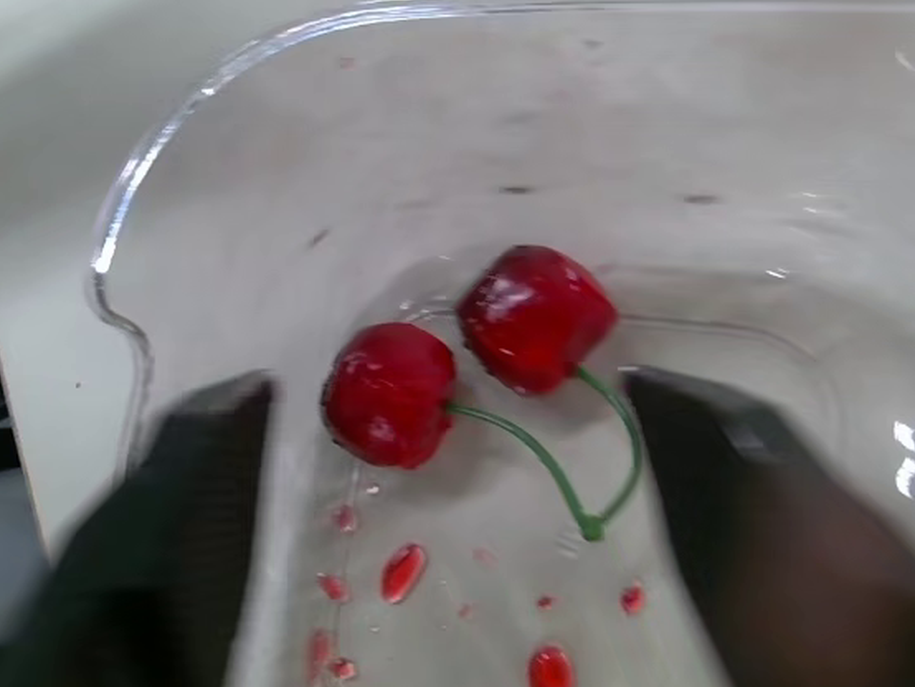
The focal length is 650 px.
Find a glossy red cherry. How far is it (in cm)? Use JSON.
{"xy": [537, 311], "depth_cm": 12.9}
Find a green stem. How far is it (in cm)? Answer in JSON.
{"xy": [593, 525], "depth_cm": 13.1}
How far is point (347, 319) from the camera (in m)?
0.158
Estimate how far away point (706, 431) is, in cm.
7.9
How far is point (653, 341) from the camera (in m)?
0.136
